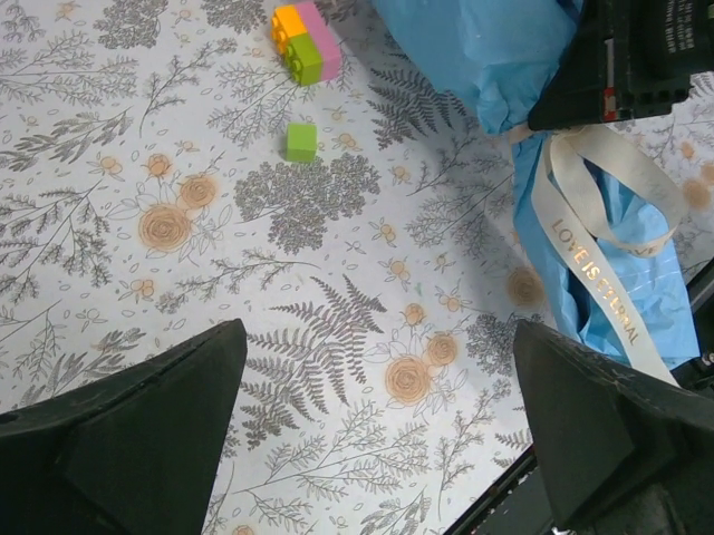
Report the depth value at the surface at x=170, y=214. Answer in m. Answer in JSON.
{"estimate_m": 0.404}

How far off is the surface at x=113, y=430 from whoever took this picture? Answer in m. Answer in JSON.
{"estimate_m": 0.081}

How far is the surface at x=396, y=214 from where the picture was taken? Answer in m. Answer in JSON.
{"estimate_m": 0.443}

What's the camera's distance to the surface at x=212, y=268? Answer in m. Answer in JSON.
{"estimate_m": 0.399}

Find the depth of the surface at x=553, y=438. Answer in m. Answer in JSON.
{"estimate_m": 0.112}

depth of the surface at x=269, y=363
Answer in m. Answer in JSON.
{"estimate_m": 0.387}

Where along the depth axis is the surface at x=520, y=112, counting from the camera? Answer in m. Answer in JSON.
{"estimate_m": 0.373}

